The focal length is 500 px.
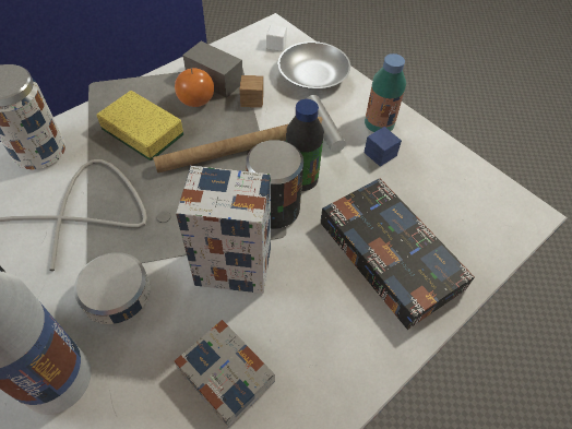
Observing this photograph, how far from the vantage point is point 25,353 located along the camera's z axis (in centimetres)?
44.7

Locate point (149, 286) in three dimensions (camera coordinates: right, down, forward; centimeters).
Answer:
(-17.3, 9.1, 63.7)

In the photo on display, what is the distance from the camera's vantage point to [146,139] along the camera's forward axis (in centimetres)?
75.3

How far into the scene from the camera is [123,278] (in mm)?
617

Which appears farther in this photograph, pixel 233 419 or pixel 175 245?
pixel 175 245

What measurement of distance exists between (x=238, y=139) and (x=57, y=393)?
1.373ft

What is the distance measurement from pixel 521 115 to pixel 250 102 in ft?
4.701

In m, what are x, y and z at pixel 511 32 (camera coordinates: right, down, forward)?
(1.008, -0.815, 2.190)

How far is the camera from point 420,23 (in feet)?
7.248

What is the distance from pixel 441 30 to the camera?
2185mm

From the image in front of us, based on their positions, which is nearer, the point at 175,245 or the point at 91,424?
the point at 91,424

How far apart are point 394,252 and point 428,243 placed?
0.049 metres

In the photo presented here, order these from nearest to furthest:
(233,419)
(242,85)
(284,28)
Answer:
(233,419) → (242,85) → (284,28)

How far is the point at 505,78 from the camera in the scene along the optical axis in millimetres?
2007

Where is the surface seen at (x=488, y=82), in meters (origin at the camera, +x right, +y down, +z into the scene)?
(0.818, -0.534, 1.988)

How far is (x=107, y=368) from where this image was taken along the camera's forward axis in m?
0.591

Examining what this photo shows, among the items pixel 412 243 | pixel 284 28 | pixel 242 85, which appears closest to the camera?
pixel 412 243

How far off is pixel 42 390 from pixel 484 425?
1.094 meters

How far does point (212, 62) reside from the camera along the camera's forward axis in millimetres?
834

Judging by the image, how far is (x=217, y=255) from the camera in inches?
22.87

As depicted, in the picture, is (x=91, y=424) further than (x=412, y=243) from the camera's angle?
No

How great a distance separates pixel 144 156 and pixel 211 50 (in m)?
0.226

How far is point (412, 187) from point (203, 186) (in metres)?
0.355
